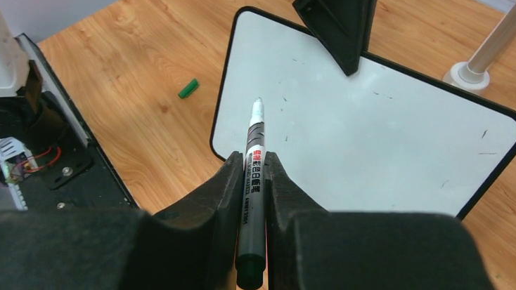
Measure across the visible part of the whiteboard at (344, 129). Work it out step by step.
True size ≈ 29.4 cm
Edges: (222, 81), (488, 186)
Size in pixels = √((488 - 222)² + (186 - 81)²) = 286 px
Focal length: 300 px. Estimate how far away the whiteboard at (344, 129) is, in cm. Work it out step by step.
Distance = focal length · true size / size in pixels = 300 · 29.4 / 286 = 30.8 cm
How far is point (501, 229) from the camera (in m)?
0.37
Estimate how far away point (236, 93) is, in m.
0.37
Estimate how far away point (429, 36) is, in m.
0.55
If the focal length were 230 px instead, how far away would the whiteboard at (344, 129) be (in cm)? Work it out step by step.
Distance = focal length · true size / size in pixels = 230 · 29.4 / 286 = 23.6 cm
